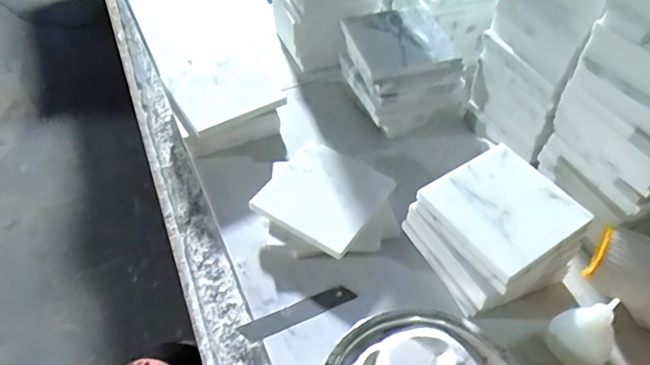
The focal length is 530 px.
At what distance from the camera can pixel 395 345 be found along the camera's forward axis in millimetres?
397

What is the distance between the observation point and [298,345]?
0.437 m

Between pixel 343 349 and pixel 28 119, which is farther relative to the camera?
pixel 28 119

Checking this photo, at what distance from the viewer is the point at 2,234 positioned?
48.06 inches

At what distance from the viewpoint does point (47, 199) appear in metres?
1.256

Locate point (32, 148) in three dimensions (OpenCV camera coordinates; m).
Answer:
(-0.731, -0.084, 1.333)

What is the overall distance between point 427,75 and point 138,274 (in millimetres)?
945

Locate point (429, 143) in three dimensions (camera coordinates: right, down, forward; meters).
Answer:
(0.115, -0.043, 0.579)

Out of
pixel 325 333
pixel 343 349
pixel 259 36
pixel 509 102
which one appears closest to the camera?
pixel 343 349

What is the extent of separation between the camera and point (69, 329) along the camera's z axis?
1194mm

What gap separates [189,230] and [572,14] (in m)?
0.384

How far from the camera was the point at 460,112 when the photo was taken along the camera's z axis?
595 millimetres

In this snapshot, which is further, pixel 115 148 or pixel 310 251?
pixel 115 148

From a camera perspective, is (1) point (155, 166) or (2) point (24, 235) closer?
(1) point (155, 166)

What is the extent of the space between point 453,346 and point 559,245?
112 mm

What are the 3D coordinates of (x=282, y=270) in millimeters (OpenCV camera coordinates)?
(-39, 81, 484)

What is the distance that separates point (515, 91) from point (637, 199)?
5.78 inches

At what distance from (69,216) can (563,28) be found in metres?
1.167

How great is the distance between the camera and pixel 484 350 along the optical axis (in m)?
0.398

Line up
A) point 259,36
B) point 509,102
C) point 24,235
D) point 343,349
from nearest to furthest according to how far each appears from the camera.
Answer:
point 343,349
point 509,102
point 259,36
point 24,235

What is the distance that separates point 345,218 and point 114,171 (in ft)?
3.177

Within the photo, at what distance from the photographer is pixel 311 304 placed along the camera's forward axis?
1.515 ft

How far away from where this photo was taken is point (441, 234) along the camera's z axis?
427mm
